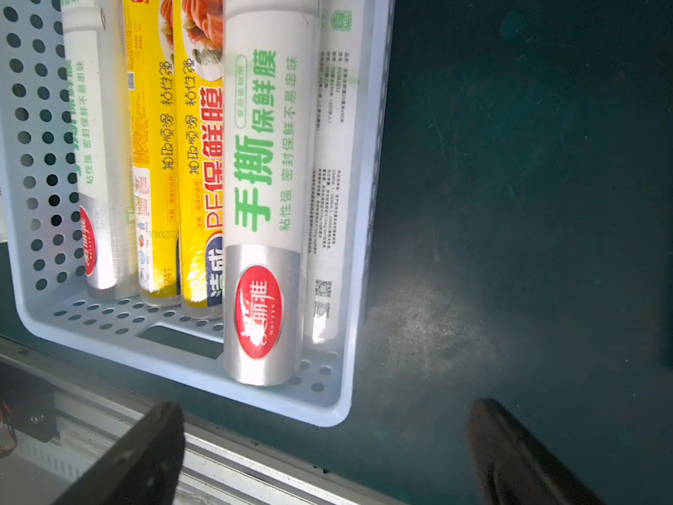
1. How far ahead, along the approach direction, is the light blue basket at <100, 327> from the gripper fingers (m)? Round it. Tell me briefly.
About 0.14 m, forward only.
2. hmm, the light blue basket at <100, 327>... left of my hand or right? Tell me briefly.
Left!
